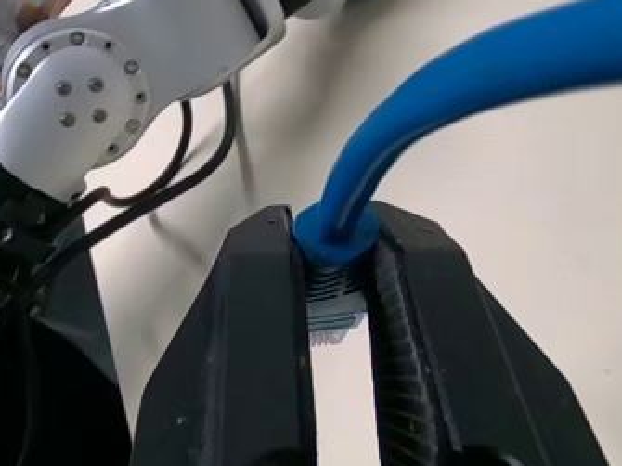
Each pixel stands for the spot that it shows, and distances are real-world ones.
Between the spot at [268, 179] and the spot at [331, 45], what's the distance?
~7 centimetres
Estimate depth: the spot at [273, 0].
~29 centimetres
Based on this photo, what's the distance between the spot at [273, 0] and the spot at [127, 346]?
~17 centimetres
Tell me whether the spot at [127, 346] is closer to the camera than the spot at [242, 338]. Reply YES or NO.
NO
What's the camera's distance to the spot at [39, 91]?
~25 centimetres
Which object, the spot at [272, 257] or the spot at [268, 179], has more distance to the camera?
the spot at [268, 179]
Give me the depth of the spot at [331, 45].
~35 centimetres
